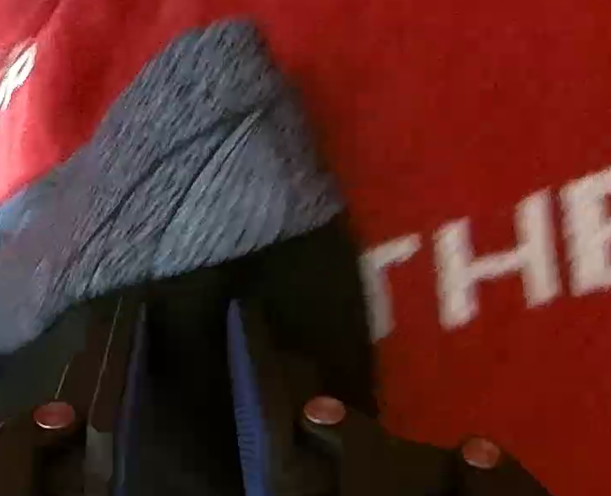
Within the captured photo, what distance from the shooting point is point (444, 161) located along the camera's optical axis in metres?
0.122

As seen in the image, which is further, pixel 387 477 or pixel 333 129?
pixel 333 129

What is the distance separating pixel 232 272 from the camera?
134mm

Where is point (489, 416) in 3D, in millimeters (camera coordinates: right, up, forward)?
(46, -40, 116)

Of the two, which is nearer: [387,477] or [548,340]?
[387,477]

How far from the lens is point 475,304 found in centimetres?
11.8

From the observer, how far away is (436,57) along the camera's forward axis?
12.0 cm

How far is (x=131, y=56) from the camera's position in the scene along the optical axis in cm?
19.5

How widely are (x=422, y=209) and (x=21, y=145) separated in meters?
0.238

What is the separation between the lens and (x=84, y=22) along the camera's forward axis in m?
0.195

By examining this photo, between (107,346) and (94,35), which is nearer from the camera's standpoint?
(107,346)

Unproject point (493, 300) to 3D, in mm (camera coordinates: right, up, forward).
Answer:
(44, -13, 116)

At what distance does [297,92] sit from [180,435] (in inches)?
3.87

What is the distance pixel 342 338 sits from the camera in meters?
0.132

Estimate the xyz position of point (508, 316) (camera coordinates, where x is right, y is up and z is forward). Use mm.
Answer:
(47, -16, 114)

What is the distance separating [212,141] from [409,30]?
59 mm

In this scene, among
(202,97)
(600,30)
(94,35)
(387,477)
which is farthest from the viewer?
(94,35)

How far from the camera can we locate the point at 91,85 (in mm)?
209

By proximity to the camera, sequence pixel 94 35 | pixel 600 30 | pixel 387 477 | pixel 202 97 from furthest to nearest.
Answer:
pixel 94 35
pixel 202 97
pixel 600 30
pixel 387 477

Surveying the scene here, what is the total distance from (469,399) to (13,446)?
0.099 m

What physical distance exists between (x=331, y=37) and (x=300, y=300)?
0.072 m

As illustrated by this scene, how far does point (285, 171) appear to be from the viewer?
12.8cm

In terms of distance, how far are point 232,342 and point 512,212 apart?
0.068m
